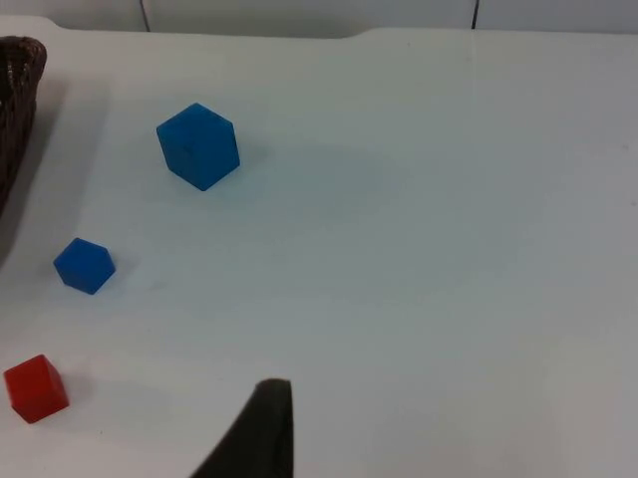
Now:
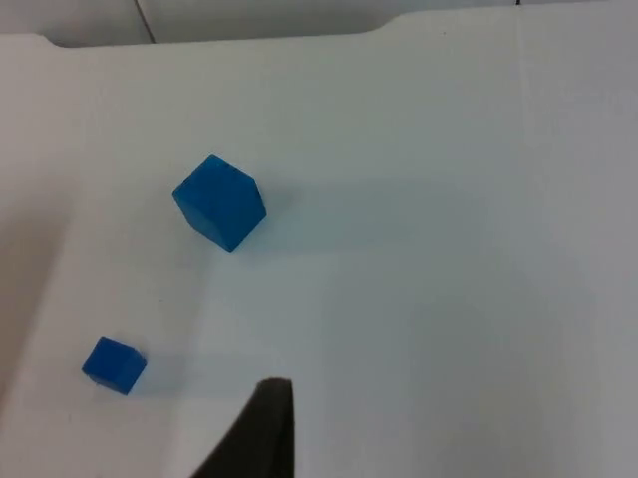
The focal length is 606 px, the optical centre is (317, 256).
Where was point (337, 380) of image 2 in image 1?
[291, 295]
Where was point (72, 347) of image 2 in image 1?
[43, 255]
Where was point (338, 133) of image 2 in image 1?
[310, 110]
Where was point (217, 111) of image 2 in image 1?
[203, 85]
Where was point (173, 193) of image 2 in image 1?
[157, 128]
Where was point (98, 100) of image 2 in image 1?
[94, 69]
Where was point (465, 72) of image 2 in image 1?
[424, 74]
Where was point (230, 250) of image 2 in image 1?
[203, 189]
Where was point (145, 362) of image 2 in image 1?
[113, 269]
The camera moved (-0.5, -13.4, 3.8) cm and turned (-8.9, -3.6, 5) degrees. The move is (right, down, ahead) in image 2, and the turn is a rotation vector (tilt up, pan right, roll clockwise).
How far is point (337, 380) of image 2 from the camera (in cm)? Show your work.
Match in image 1: (291, 295)
Lens distortion: small
Corrected for the turn = (291, 295) rotated by (8.9, 3.6, -5) degrees = (328, 201)
Disparity in y = 201 − 380 = -179 px
Pixels from centre = 201 − 256 = -55 px
Depth = (focal length × move down − pixels from centre × move ahead) ÷ disparity = (606 × (-13.4) − (-55) × 3.8) ÷ (-179) = (-8120.4 − (-209)) ÷ (-179) = -7911.4 ÷ (-179) = 44.2 cm
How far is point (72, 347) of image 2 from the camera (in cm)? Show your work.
Match in image 1: (43, 255)
Lens distortion: small
Corrected for the turn = (43, 255) rotated by (8.9, 3.6, -5) degrees = (82, 183)
Disparity in y = 183 − 347 = -164 px
Pixels from centre = 183 − 256 = -73 px
Depth = (focal length × move down − pixels from centre × move ahead) ÷ disparity = (606 × (-13.4) − (-73) × 3.8) ÷ (-164) = (-8120.4 − (-277.4)) ÷ (-164) = -7843 ÷ (-164) = 47.8 cm
